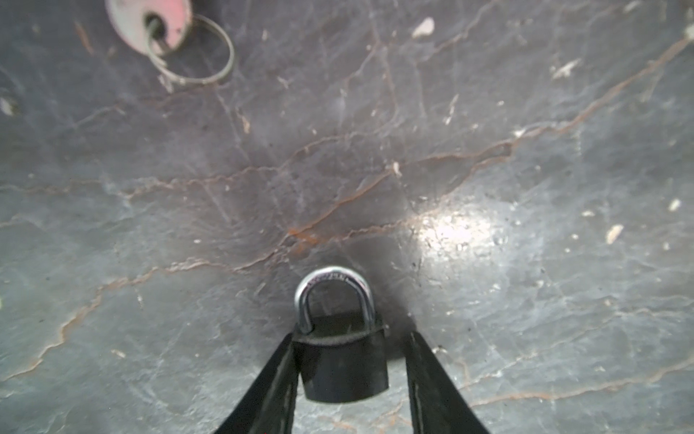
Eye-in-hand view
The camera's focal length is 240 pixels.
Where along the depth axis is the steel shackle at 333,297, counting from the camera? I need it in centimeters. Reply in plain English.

The camera sees the steel shackle at 333,297 at a depth of 8.9 cm.

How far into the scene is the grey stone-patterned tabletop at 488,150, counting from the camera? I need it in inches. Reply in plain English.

The camera is separated from the grey stone-patterned tabletop at 488,150 by 2.9 in.

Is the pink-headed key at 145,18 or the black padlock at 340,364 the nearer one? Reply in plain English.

Of the pink-headed key at 145,18 and the black padlock at 340,364, the lower depth value goes to the pink-headed key.

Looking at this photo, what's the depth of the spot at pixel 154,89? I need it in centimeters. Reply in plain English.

In camera coordinates, the spot at pixel 154,89 has a depth of 6.8 cm.

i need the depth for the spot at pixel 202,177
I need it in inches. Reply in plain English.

The camera sees the spot at pixel 202,177 at a depth of 3.0 in.

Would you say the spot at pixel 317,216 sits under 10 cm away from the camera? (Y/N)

Y

